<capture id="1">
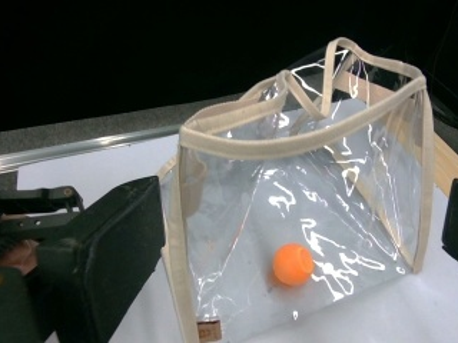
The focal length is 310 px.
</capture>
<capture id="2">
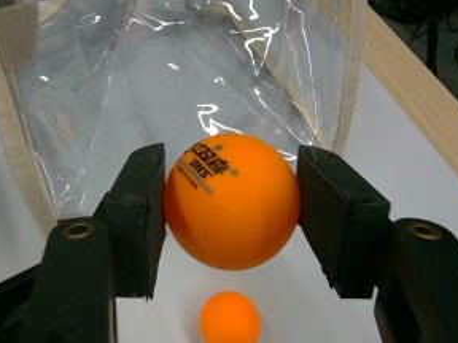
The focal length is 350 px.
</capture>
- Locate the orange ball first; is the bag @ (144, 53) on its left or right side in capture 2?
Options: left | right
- left
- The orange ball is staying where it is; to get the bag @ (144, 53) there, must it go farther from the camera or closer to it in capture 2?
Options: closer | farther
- closer
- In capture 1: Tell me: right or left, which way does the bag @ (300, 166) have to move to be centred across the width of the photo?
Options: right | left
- left
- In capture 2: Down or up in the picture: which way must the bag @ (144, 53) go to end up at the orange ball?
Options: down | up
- down
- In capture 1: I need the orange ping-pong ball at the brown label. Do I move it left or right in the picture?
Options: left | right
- left
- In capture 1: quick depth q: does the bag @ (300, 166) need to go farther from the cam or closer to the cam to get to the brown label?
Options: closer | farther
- closer
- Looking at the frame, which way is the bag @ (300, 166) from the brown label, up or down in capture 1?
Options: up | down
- up
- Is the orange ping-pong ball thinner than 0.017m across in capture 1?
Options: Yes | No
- No
